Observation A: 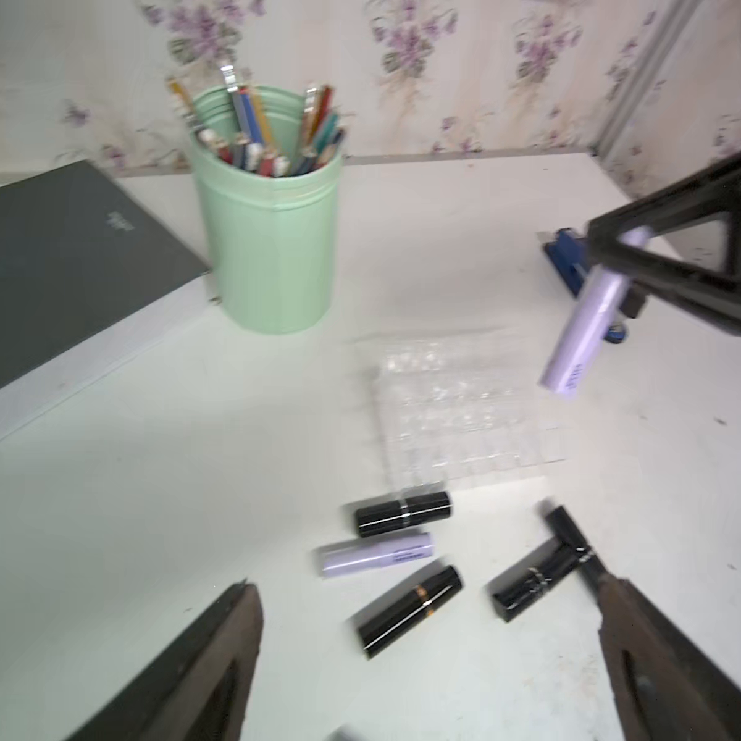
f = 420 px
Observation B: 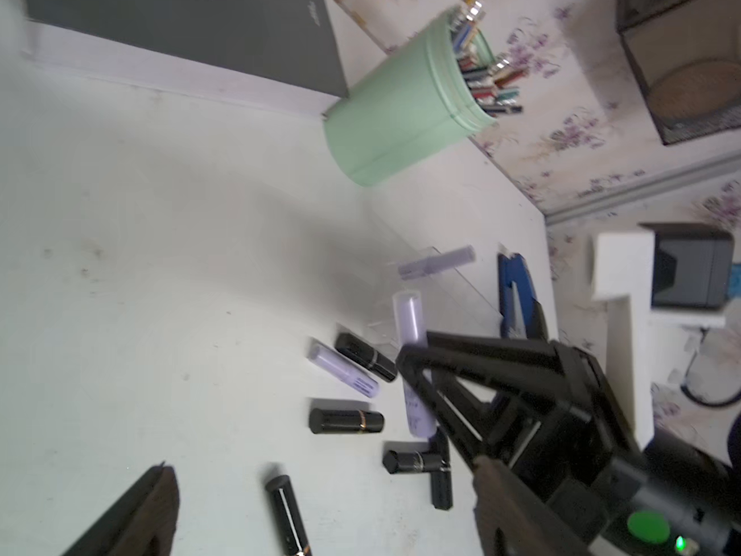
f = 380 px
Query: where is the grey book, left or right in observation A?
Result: left
